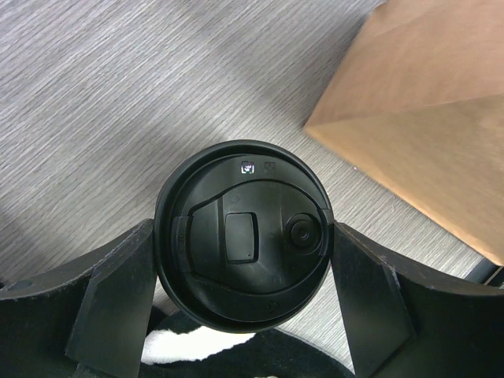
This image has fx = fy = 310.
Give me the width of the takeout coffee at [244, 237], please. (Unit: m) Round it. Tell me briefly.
A gripper closing on the takeout coffee at [244, 237] needs an opening of about 0.08 m.
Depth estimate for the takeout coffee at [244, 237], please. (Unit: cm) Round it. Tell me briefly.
In camera coordinates, the takeout coffee at [244, 237] has a depth of 13 cm.
